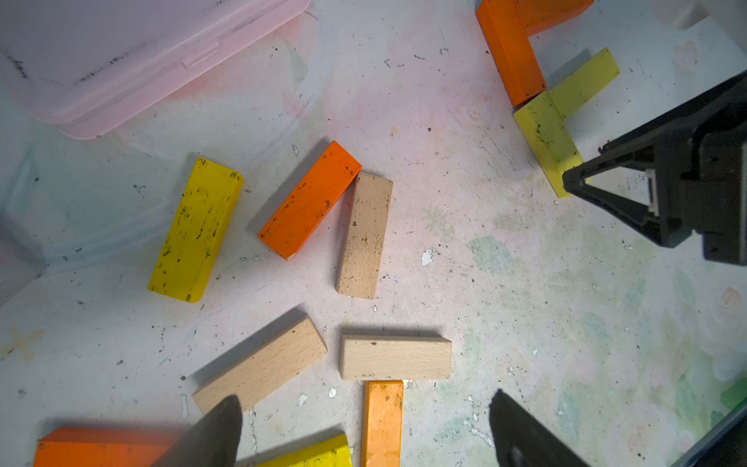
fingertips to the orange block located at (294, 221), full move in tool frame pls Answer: 5 cm left, 2 cm up and 11 cm forward.
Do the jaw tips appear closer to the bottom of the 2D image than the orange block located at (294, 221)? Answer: Yes.
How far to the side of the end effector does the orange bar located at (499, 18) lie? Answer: 12 cm right.
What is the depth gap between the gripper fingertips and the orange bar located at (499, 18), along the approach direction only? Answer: 23 cm.
